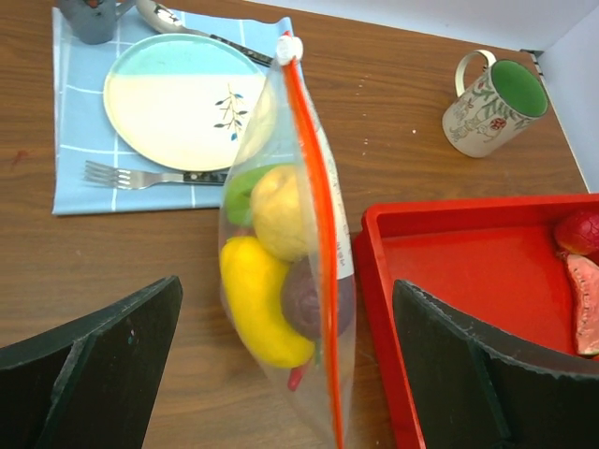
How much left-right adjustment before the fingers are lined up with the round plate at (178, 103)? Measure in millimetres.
left by 148
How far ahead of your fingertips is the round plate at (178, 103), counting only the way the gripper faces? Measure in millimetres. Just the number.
336
